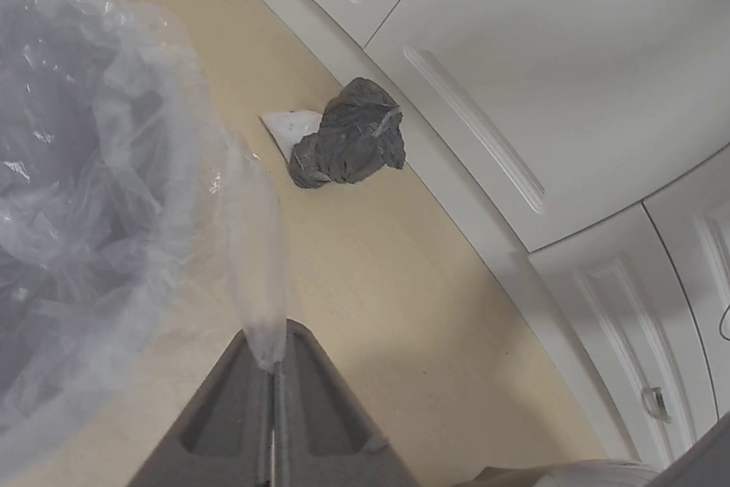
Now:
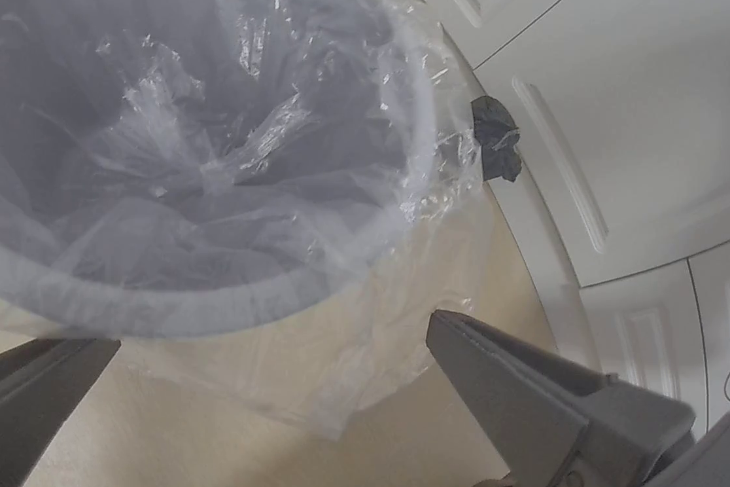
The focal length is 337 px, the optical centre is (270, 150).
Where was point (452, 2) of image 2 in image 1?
out of view
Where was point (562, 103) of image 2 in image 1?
[461, 64]
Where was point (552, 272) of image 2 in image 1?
[496, 242]
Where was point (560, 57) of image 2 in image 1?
[448, 15]
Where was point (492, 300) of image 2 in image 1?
[432, 288]
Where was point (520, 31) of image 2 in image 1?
out of view
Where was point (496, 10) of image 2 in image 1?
out of view
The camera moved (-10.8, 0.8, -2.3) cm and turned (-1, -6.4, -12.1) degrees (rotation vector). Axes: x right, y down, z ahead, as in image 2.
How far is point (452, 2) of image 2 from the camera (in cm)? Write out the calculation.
Same point in image 1: out of view, so can't triangulate
Depth ~ 49.8 cm
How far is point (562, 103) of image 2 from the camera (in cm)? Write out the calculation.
Same point in image 1: (461, 64)
Lens distortion: too large to triangulate
Depth ~ 38.8 cm
